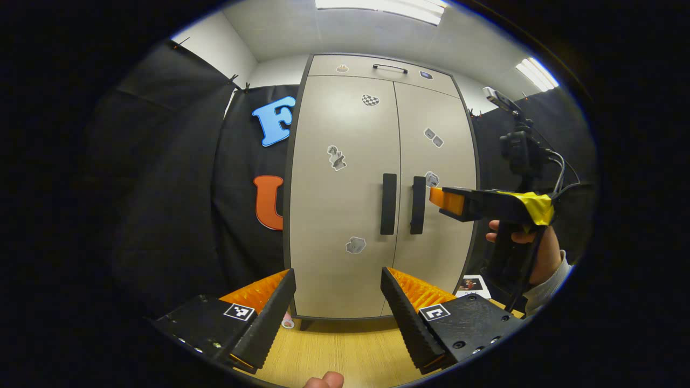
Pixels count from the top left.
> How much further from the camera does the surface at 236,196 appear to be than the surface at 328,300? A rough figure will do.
37 cm
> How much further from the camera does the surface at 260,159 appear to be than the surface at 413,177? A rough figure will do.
41 cm
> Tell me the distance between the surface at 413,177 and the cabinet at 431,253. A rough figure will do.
22 cm
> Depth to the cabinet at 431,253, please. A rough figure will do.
37 cm
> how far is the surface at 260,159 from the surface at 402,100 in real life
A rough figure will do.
71 cm
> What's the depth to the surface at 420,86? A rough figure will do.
38 cm
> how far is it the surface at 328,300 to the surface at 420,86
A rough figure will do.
73 cm
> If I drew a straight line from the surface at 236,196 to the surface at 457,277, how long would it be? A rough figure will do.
98 cm
